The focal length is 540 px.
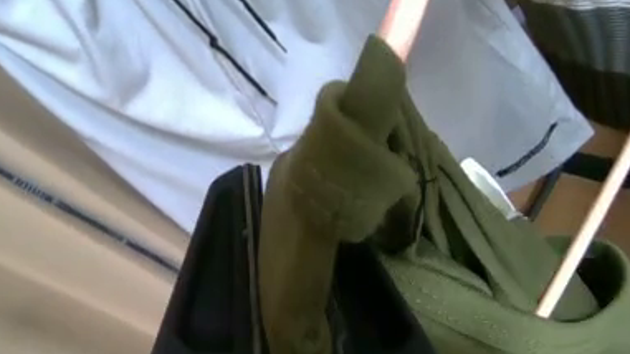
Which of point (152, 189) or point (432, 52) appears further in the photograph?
point (152, 189)

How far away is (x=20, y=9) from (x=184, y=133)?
225mm

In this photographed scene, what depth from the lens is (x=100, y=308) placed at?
81.0cm

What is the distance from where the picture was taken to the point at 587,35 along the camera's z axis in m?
0.946

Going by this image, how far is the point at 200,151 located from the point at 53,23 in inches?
9.58

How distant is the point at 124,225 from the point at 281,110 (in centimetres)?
28.0

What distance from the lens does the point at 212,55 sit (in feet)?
1.921

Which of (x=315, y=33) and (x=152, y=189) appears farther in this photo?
(x=152, y=189)

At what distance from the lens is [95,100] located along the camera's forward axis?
60.1 centimetres

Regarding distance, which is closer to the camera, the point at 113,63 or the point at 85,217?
the point at 113,63

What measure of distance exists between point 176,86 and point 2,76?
208 millimetres

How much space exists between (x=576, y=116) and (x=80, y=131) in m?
0.684

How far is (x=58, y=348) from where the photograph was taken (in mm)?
735

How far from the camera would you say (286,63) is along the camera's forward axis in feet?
2.052

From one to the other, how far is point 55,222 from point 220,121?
0.246 metres

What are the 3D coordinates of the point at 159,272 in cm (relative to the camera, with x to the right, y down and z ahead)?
(-23.5, 14.2, 78.8)

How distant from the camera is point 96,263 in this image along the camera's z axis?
0.725 metres

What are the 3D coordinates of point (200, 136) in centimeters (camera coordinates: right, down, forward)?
(-14.3, -5.1, 66.4)

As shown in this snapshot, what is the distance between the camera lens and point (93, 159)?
0.690 metres

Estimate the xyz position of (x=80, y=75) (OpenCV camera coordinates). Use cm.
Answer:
(-25.9, -11.4, 57.4)

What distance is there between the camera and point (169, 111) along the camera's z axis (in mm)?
632
